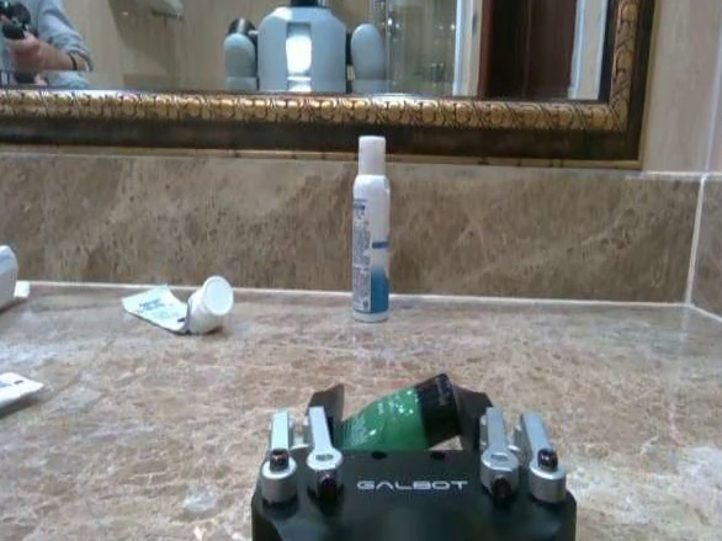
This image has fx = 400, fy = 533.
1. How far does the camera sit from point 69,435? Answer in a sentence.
Point 69,435 sits 23.2 centimeters from the camera.
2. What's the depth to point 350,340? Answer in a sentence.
The distance from the camera to point 350,340 is 36.4 centimeters.
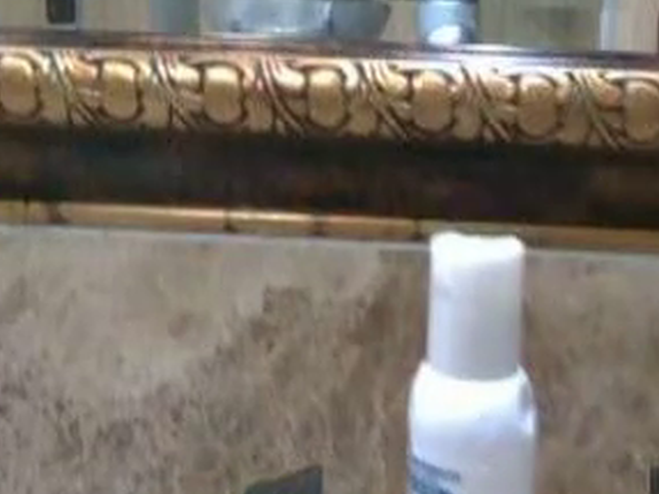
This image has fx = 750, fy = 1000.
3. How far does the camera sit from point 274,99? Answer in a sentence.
Point 274,99 sits 28.2 centimeters from the camera.
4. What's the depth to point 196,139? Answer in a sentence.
The distance from the camera to point 196,139 is 29.8 centimeters.
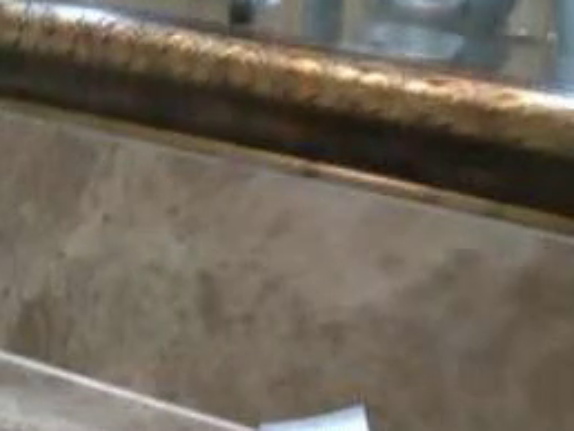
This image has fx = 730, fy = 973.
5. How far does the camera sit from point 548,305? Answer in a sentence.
Point 548,305 sits 37.9 centimeters from the camera.
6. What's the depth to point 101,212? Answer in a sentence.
The distance from the camera to point 101,212 is 47.5 centimeters.
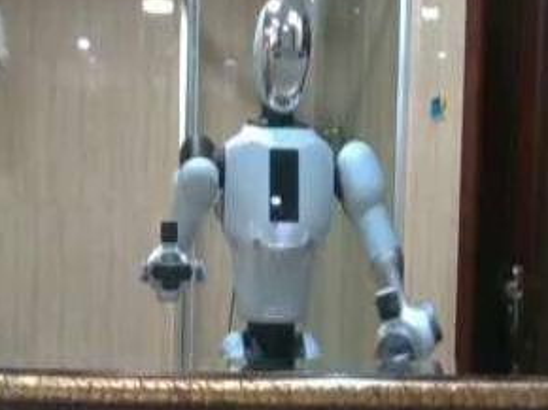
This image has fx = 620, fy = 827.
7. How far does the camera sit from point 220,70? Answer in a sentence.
Point 220,70 sits 270.5 centimeters from the camera.
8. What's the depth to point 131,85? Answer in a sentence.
The distance from the camera to point 131,85 is 273.5 centimeters.
